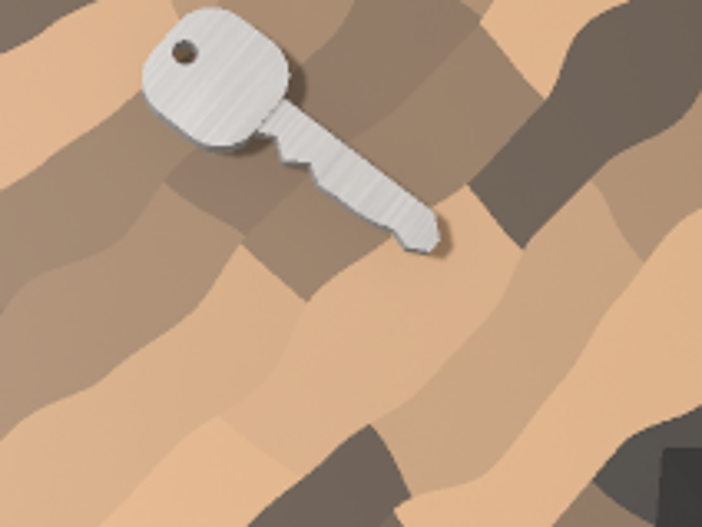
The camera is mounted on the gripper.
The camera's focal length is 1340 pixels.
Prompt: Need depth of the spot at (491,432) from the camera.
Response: The spot at (491,432) appears at a camera distance of 198 millimeters.

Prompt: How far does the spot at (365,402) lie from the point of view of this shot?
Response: The estimated depth of the spot at (365,402) from the camera is 195 millimeters.

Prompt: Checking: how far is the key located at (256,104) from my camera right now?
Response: The camera is separated from the key located at (256,104) by 199 millimeters.

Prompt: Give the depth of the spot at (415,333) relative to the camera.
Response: The scene depth at the spot at (415,333) is 199 millimeters.

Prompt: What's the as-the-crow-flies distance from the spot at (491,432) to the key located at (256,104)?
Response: The direct distance between the spot at (491,432) and the key located at (256,104) works out to 59 millimeters.

